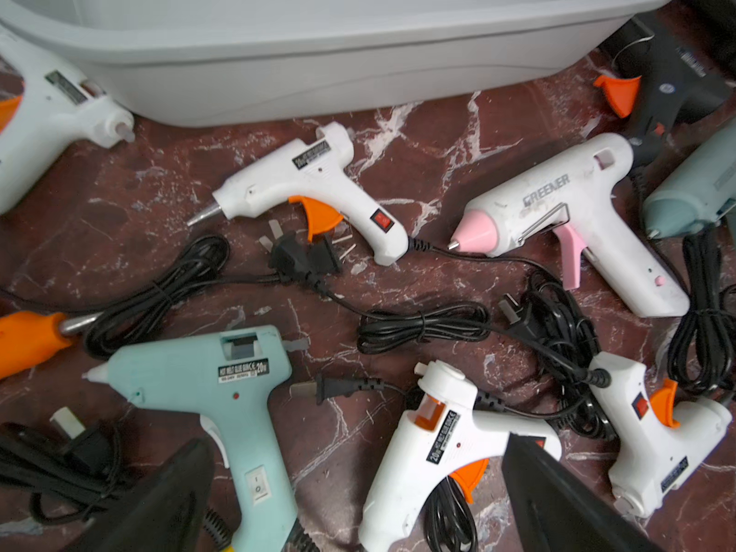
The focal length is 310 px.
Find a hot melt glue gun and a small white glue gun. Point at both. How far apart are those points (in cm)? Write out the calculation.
Hot melt glue gun: pixel (62, 112), depth: about 19.6 cm
Small white glue gun: pixel (669, 435), depth: about 20.5 cm
Difference in the image plane: about 44.2 cm
Depth difference = 20.5 - 19.6 = 0.9 cm
Straight-line distance = sqrt(difference in the image plane^2 + depth difference^2) = sqrt(44.2^2 + 0.9^2) = 44.2 cm
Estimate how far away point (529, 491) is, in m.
0.08
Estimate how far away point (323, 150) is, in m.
0.22
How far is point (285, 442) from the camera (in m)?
0.20
